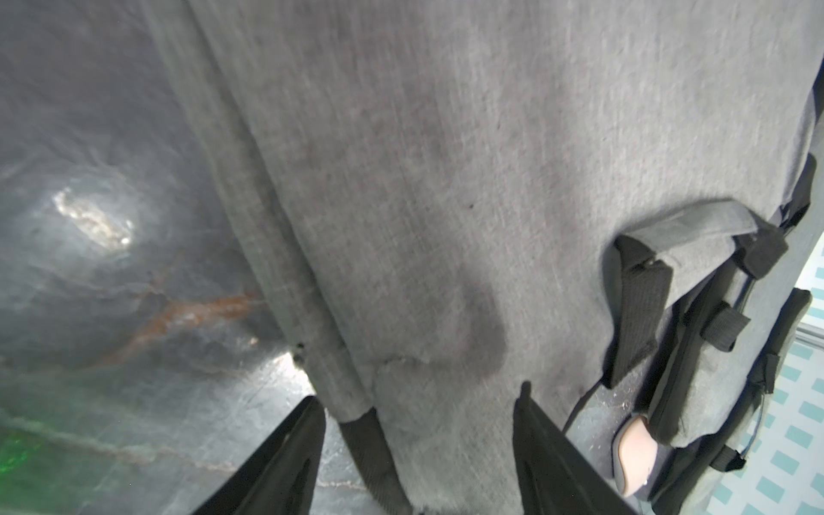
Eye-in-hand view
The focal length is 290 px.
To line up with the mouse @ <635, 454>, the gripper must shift right.
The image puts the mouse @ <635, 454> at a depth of 30.3 centimetres.
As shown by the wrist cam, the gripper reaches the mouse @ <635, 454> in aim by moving down.
